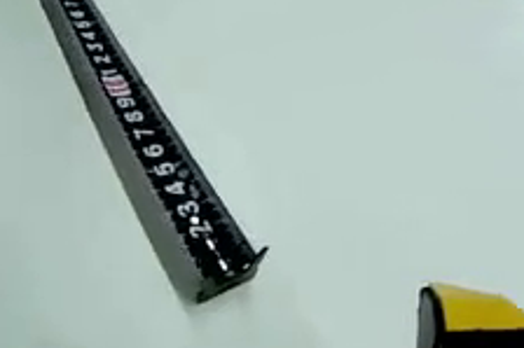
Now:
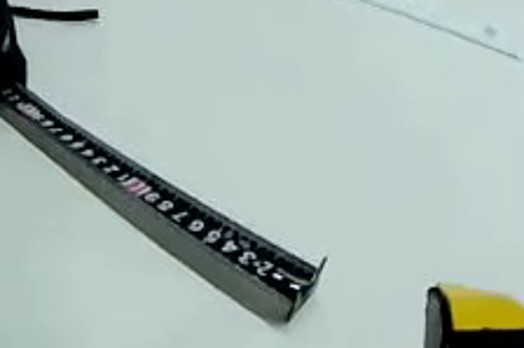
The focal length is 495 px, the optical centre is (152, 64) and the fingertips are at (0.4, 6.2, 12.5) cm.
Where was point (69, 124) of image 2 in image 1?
[87, 1]
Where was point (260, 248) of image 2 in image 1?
[208, 204]
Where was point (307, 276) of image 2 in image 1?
[241, 260]
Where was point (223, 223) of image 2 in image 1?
[183, 157]
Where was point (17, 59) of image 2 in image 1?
out of view
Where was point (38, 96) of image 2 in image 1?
out of view
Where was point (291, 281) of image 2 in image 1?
[222, 257]
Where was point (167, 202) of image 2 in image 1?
[138, 112]
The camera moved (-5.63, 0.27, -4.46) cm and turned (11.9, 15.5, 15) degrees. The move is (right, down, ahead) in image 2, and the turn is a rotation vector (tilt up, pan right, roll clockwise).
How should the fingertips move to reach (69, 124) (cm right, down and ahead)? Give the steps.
Match in image 1: (87, 1)
Lens distortion: small
Without the rotation = (87, 1) rotated by (-11.9, -15.5, -15) degrees = (-58, 142)
Disparity in x = -58 − 69 = -127 px
Pixels from centre = -58 − 152 = -210 px
Depth = (focal length × move right − pixels from centre × move ahead) / disparity = (495 × (-5.63) − (-210) × (-4.46)) / (-127) = (-2786.85 − 936.6) / (-127) = -3723.45 / (-127) = 29.3 cm
Right of the camera ≈ -5.0 cm
Down from the camera ≈ 3.7 cm
From the fingertips = (right, down, depth) − fingertips = (-5.0, 3.7, 29.3) − (0.4, 6.2, 12.5) = (-5.4, -2.5, 16.8) cm
Between the fingers? no
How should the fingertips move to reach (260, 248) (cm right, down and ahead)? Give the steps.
Match in image 1: (208, 204)
Lens distortion: large, but it mostly cancels out here
Without the rotation = (208, 204) rotated by (-11.9, -15.5, -15) degrees = (125, 319)
Disparity in x = 125 − 260 = -135 px
Pixels from centre = 125 − 152 = -27 px
Depth = (focal length × move right − pixels from centre × move ahead) / disparity = (495 × (-5.63) − (-27) × (-4.46)) / (-135) = (-2786.85 − 120.42) / (-135) = -2907.27 / (-135) = 21.5 cm
Right of the camera ≈ 5.1 cm
Down from the camera ≈ 8.6 cm
From the fingertips = (right, down, depth) − fingertips = (5.1, 8.6, 21.5) − (0.4, 6.2, 12.5) = (4.7, 2.4, 9.0) cm
Between the fingers? no
